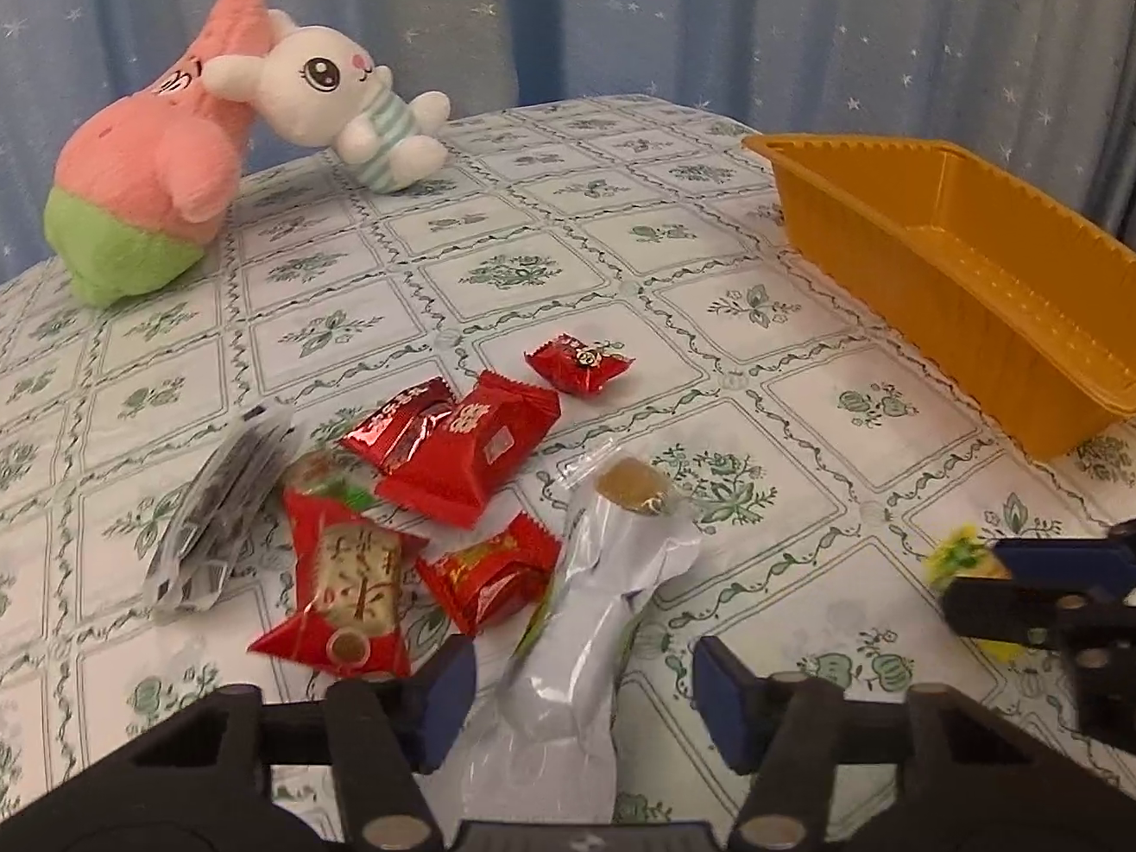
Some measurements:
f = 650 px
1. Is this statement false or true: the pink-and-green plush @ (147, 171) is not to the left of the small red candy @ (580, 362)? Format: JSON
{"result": "false"}
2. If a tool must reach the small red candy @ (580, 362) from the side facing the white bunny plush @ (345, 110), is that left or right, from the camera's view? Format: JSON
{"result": "left"}
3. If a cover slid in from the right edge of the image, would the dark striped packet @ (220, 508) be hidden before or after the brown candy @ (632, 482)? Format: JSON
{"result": "after"}
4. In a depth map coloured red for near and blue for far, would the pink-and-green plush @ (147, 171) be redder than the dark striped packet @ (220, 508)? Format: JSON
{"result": "no"}
